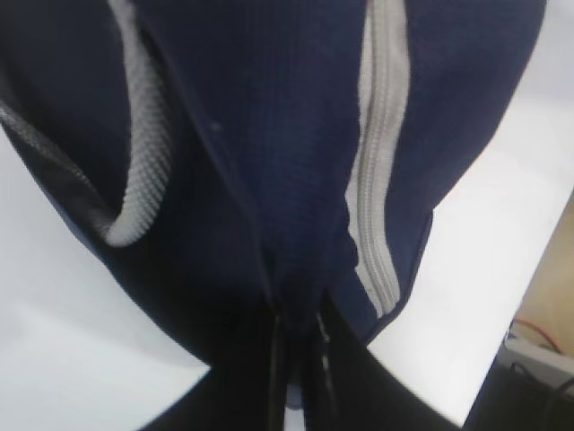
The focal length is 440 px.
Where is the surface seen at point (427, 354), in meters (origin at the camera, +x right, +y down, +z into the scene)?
(0.098, 0.107, 0.311)

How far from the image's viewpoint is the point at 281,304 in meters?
0.10

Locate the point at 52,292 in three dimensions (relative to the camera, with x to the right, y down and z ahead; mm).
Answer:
(-153, 60, 291)

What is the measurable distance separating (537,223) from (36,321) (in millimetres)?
366

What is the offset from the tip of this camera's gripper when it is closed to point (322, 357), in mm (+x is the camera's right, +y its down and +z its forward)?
(4, -6, -38)

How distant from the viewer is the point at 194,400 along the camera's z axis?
68mm

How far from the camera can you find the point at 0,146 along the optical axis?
1.023 ft

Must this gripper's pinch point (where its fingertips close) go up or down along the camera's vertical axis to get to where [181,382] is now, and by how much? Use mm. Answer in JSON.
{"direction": "down", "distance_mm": 80}

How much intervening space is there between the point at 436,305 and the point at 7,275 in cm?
29.3

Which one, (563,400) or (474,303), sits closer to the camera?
(474,303)

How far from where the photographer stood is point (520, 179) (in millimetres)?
355

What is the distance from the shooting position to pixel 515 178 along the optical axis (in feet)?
1.17

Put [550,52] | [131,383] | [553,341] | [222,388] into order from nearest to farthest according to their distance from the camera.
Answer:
[222,388] < [131,383] < [550,52] < [553,341]

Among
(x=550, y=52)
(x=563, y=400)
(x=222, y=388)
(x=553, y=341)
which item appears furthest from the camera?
(x=553, y=341)

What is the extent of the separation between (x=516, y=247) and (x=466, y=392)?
114 millimetres

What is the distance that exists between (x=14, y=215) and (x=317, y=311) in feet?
0.91

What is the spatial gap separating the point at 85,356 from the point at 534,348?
812mm

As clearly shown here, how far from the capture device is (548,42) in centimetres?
39.6

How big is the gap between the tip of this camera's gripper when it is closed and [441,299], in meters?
0.23

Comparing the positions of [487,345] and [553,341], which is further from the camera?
[553,341]

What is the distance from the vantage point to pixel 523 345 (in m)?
0.85

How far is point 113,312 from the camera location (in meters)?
0.29

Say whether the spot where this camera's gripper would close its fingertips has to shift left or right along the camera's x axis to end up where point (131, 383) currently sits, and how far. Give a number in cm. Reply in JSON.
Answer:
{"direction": "left", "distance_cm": 10.1}

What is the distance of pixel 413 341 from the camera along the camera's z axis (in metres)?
0.31

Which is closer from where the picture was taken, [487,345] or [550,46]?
[487,345]

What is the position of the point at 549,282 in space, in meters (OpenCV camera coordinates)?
(0.662, 0.206, 1.124)

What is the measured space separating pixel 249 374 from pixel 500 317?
301 mm
